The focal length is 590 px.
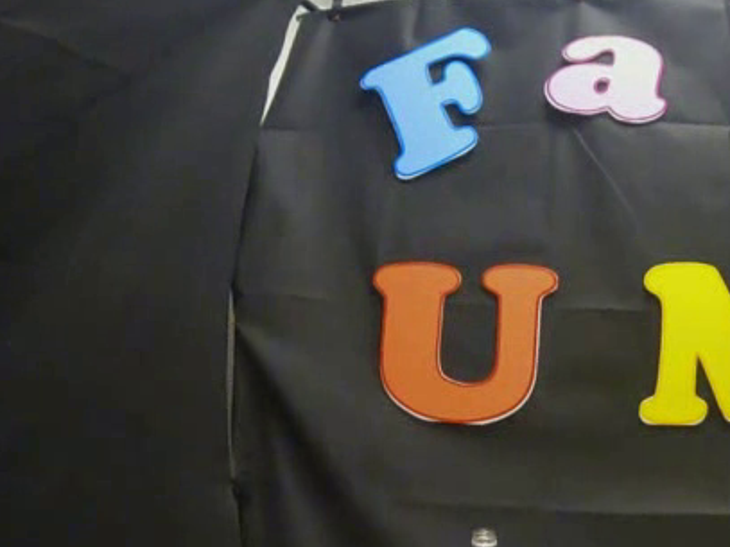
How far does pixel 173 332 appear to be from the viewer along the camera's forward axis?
99.2 cm

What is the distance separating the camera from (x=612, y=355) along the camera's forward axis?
829 mm

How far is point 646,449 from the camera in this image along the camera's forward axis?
0.777 meters

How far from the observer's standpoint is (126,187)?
94.3 cm

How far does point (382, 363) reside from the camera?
38.85 inches

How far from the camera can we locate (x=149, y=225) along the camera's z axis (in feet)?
3.205

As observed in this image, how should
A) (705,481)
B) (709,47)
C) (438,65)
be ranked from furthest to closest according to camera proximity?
(438,65)
(709,47)
(705,481)

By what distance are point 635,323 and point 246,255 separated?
73.3 centimetres

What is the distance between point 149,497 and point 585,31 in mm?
1270

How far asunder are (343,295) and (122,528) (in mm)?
621

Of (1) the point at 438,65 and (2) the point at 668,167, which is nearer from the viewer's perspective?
(2) the point at 668,167

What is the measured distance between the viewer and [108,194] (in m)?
0.916

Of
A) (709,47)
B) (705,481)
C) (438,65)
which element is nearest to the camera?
(705,481)

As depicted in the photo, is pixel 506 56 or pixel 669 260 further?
pixel 506 56

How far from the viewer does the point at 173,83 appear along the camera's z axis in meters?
1.012

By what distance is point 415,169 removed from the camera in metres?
1.061

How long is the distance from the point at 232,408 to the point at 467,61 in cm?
88.2

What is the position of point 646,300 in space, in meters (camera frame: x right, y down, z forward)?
(0.442, 0.043, 0.826)

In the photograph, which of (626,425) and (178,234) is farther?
(178,234)

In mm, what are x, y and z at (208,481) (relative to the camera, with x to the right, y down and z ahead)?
(-319, 410, 987)

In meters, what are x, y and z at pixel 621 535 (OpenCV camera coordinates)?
(0.386, 0.480, 0.760)

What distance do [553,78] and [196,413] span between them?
954 mm

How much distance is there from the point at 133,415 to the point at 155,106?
1.963 feet
